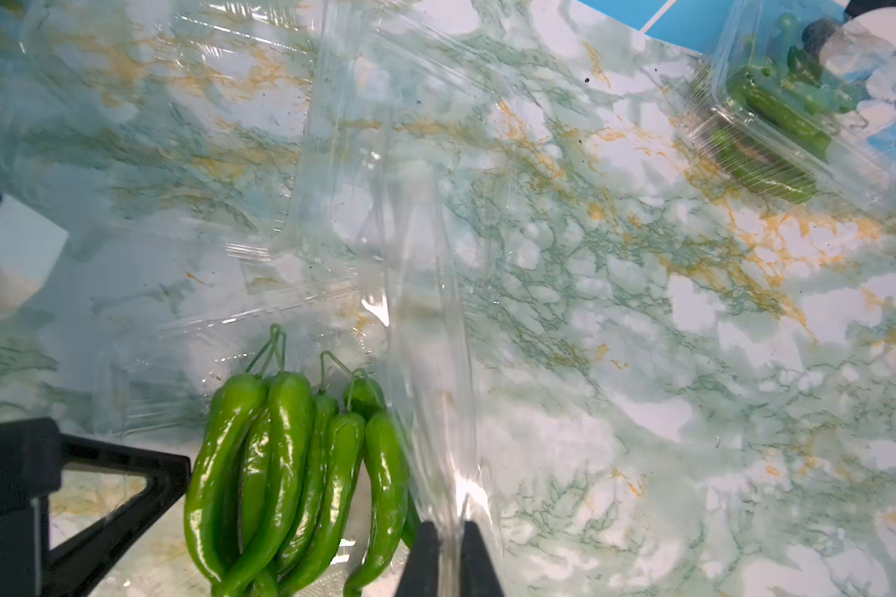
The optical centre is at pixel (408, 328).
(1) To reach the small green pepper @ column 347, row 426, what x, y, z offset in centimetres should be added to the fingertip position? Axes are the camera's: x right, y down, z forward.
Solution: (-4.3, -0.2, 9.9)
